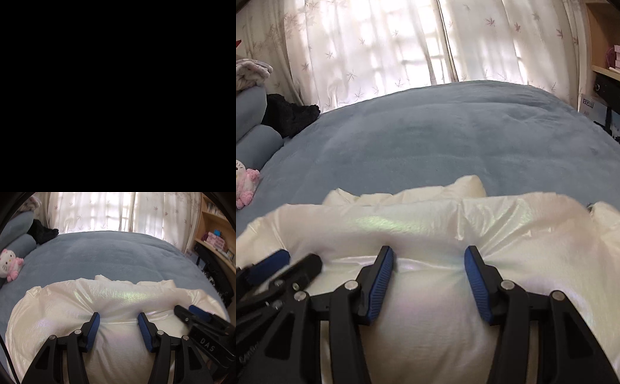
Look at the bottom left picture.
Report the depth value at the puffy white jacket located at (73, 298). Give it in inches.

approx. 5.3 in

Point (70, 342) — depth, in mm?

approx. 61 mm

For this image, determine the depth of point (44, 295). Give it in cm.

approx. 13.6 cm

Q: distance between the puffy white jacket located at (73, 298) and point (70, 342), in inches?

approx. 3.3 in

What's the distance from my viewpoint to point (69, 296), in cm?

approx. 13.5 cm

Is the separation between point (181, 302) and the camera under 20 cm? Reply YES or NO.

YES

